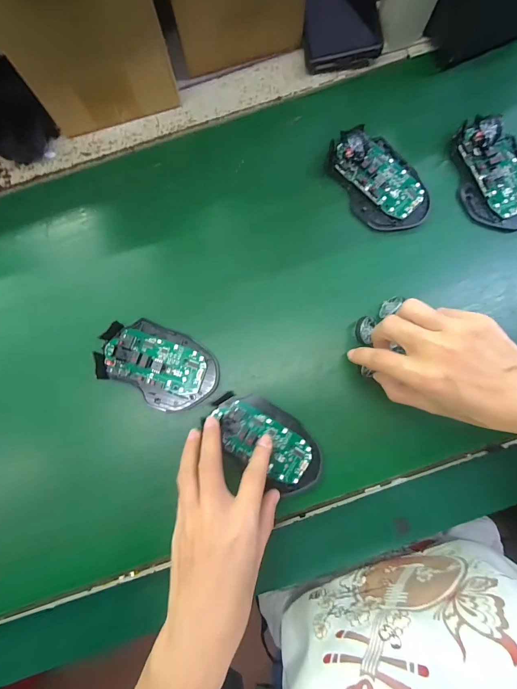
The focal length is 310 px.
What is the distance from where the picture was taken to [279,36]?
1.129 ft

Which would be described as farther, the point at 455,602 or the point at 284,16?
the point at 284,16

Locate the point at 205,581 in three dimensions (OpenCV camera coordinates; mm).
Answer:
(-37, 163, 206)

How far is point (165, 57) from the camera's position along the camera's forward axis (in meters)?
0.31

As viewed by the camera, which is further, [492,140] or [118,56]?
[492,140]

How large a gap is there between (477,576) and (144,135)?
496mm

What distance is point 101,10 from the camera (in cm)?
26.4

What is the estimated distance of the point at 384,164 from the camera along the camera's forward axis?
332mm

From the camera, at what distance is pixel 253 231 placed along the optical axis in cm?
49.8

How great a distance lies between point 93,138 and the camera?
351 millimetres

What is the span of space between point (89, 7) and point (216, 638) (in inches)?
18.65

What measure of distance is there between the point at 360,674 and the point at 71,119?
0.53 metres

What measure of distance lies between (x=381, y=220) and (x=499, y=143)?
140mm

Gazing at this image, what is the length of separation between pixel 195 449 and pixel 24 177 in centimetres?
34.8

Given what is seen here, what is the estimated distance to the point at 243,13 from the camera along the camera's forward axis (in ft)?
1.06

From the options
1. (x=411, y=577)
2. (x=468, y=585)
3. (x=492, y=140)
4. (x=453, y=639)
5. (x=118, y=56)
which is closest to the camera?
(x=453, y=639)

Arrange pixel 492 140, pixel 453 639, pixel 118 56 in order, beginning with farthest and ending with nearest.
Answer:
1. pixel 492 140
2. pixel 118 56
3. pixel 453 639

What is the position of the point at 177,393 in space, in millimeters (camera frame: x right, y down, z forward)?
(-80, 49, 302)

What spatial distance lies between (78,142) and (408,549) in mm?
547

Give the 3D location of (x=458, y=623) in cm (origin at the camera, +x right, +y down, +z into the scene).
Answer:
(12.5, 17.6, 19.0)

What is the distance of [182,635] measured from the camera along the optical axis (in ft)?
0.64

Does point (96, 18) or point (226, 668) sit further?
point (96, 18)

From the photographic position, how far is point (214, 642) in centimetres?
19.5
